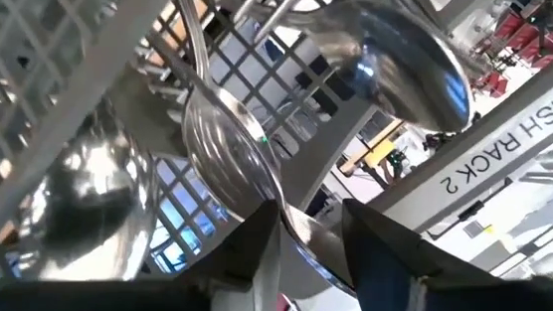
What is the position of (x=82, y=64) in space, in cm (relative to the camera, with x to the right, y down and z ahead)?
(-4.4, -2.1, 7.2)

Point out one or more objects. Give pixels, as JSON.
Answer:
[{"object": "shiny handle", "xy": [300, 231]}]

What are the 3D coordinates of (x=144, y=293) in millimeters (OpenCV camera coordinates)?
(-14, 15, 33)

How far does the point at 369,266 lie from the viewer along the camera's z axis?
80mm

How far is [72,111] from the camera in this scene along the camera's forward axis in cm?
7.6

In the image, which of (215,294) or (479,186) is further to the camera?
(479,186)

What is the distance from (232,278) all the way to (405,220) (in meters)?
0.07

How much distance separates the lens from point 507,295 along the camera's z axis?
3.9 centimetres

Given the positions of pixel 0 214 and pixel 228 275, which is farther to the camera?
pixel 0 214

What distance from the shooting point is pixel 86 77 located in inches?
2.85

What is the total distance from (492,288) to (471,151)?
67mm

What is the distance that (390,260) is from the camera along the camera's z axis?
2.73 inches

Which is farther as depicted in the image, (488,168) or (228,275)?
(488,168)

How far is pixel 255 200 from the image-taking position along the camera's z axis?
116mm

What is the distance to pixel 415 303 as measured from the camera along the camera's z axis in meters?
0.06

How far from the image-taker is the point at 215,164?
117 mm
